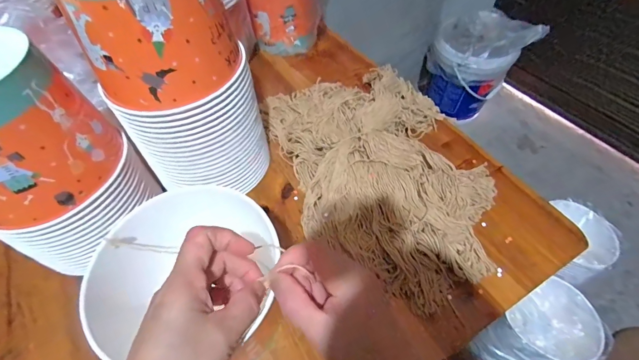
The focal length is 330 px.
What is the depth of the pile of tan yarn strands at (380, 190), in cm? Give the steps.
Endpoints: (341, 83), (424, 317)
True size ~ 36.0 cm
Size in pixels = sqrt((424 - 341)**2 + (317 - 83)**2) = 248 px
Depth = focal length * true size / size in pixels = 330 * 36.0 / 248 = 47.9 cm
